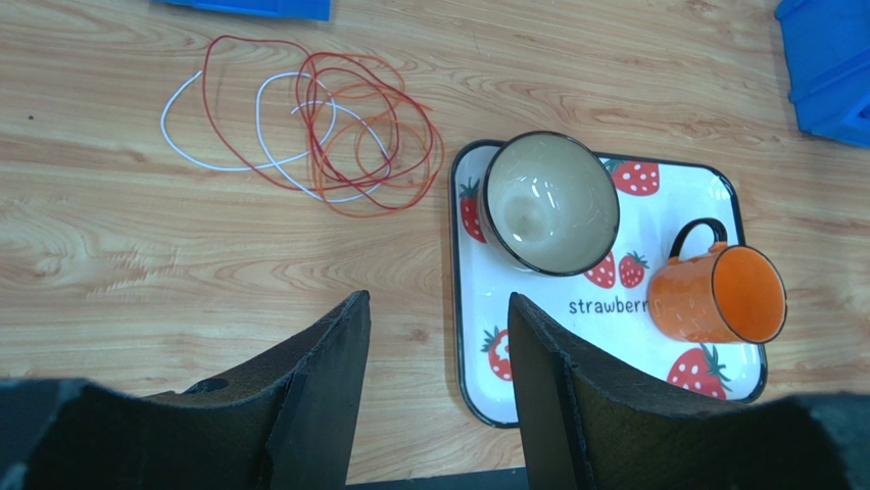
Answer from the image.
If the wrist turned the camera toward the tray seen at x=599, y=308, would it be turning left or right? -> right
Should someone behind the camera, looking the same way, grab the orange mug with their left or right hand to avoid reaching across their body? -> right
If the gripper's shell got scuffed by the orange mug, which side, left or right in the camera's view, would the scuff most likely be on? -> right
